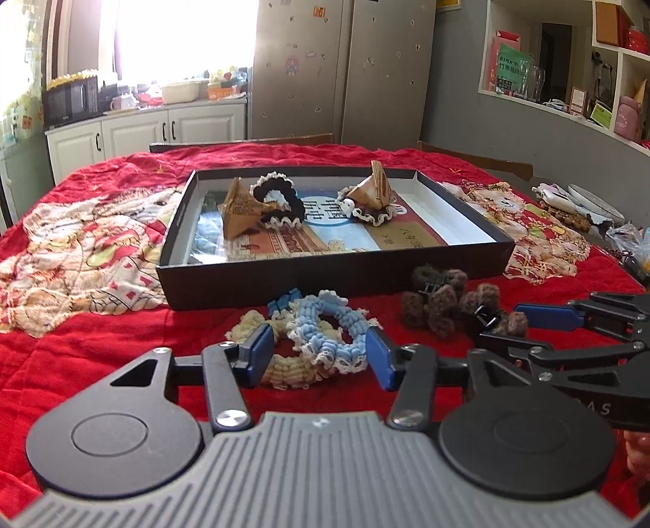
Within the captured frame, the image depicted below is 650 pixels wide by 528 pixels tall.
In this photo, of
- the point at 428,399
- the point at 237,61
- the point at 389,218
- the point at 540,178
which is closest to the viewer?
the point at 428,399

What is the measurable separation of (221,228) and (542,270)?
0.369 meters

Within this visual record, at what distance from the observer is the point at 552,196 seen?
527 millimetres

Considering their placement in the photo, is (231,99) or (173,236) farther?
(231,99)

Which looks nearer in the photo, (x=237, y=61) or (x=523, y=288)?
(x=523, y=288)

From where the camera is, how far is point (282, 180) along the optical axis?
0.324 meters

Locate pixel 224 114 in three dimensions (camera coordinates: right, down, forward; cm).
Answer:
(-55.7, -82.1, 153.3)

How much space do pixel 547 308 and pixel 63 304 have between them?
15.17 inches

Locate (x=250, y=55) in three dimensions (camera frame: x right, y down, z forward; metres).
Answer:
(-0.332, -0.941, 1.152)

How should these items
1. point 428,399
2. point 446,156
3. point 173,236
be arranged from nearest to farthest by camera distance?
point 428,399, point 173,236, point 446,156

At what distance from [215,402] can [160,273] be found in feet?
0.483

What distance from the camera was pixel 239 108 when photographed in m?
1.536

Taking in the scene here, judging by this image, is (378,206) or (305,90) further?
(305,90)

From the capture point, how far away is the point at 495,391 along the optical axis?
0.208ft

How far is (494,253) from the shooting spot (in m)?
0.255

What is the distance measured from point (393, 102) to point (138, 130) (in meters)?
1.441

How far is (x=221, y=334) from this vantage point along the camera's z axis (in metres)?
0.195

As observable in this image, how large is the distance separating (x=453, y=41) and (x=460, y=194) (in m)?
1.324

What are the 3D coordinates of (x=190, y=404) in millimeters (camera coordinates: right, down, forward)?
(-75, 84, 146)

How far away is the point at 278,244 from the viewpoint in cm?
28.5

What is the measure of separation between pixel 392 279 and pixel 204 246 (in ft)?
0.565

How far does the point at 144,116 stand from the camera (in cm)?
139.0

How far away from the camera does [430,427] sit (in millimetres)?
57
